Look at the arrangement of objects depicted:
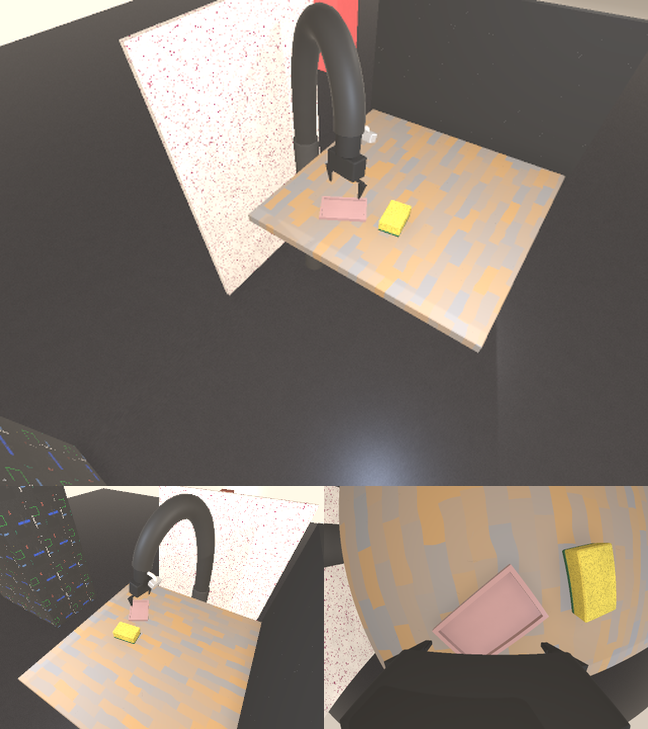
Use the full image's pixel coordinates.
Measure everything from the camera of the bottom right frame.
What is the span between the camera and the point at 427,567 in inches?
7.22

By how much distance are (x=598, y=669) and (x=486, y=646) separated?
25.9cm

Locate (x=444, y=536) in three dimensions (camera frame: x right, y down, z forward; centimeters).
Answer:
(-5.2, -8.7, 17.1)

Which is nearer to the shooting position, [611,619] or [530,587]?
[530,587]

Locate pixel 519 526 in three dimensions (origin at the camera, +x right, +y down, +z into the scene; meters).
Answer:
(0.041, -0.099, 0.170)

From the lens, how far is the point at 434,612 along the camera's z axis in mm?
204

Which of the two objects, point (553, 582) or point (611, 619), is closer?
point (553, 582)

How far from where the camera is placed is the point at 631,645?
0.244 m

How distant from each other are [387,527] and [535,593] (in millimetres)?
222

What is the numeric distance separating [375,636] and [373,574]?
0.348 ft

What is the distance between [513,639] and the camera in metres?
0.209

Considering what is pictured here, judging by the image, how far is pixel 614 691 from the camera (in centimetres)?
141.4

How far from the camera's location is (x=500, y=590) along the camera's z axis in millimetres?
193

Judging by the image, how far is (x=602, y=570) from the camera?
0.493ft

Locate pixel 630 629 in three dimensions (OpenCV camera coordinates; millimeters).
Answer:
(305, 45, 227)

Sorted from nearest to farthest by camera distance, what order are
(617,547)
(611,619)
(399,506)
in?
1. (399,506)
2. (617,547)
3. (611,619)

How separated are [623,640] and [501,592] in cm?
29.2

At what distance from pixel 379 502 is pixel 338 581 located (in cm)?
43.9

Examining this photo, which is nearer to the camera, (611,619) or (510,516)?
(510,516)

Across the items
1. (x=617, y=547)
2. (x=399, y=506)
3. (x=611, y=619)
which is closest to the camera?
(x=399, y=506)

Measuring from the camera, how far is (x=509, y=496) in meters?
0.156

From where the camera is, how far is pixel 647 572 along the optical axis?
18.7 cm

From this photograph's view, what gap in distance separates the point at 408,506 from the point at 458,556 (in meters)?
0.100
